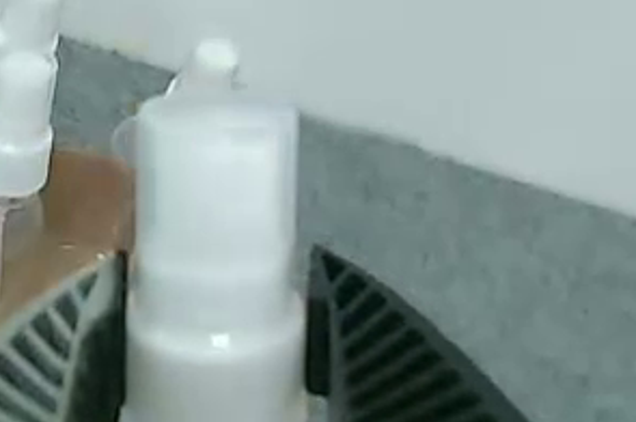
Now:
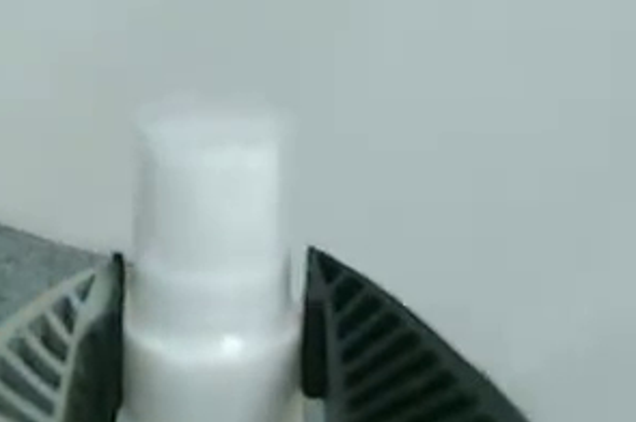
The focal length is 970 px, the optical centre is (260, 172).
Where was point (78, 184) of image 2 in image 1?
[354, 72]
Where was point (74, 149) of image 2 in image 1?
[350, 39]
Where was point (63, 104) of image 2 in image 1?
out of view
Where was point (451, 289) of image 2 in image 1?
out of view
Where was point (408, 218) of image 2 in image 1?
out of view
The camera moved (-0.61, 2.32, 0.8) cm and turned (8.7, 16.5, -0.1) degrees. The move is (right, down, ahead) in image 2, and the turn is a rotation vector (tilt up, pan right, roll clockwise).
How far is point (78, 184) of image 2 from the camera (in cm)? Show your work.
Same point in image 1: (354, 72)
Lens distortion: small
With the camera's turn undone = (354, 72) rotated by (-8.7, -16.5, 0.1) degrees = (72, 220)
Disparity in y = 220 - 184 = 36 px
Pixels from centre = 220 - 172 = 48 px
Depth = (focal length * move down - pixels from centre * move ahead) / disparity = (970 * 2.32 - 48 * 0.8) / 36 = (2250.4 - 38.4) / 36 = 2212 / 36 = 61.4 cm
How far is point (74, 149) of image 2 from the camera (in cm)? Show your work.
Same point in image 1: (350, 39)
Lens distortion: small
With the camera's turn undone = (350, 39) rotated by (-8.7, -16.5, 0.1) degrees = (68, 187)
Disparity in y = 187 - 149 = 38 px
Pixels from centre = 187 - 172 = 15 px
Depth = (focal length * move down - pixels from centre * move ahead) / disparity = (970 * 2.32 - 15 * 0.8) / 38 = (2250.4 - 12) / 38 = 2238.4 / 38 = 58.9 cm
